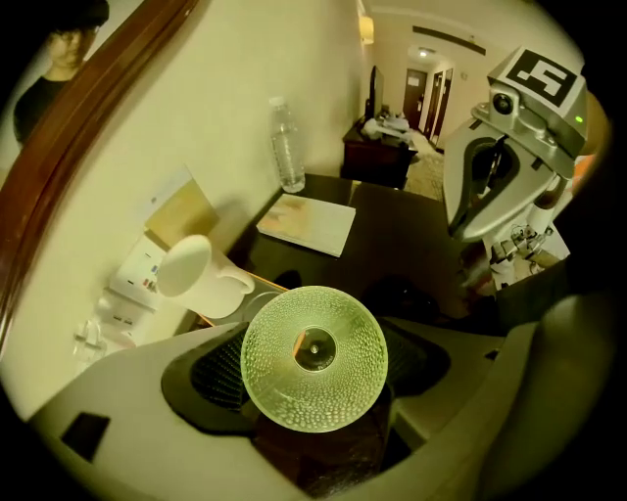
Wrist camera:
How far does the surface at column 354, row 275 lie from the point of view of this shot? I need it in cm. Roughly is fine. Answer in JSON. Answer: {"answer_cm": 23}
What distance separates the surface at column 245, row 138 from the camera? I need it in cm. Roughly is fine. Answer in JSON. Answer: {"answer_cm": 24}
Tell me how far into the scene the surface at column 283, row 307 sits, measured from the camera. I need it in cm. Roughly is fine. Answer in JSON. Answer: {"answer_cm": 10}
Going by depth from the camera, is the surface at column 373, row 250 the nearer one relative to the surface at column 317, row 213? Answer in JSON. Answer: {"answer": true}
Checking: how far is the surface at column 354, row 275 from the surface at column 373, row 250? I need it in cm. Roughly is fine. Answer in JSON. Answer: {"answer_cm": 7}
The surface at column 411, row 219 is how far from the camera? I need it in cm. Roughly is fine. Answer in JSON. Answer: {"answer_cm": 29}
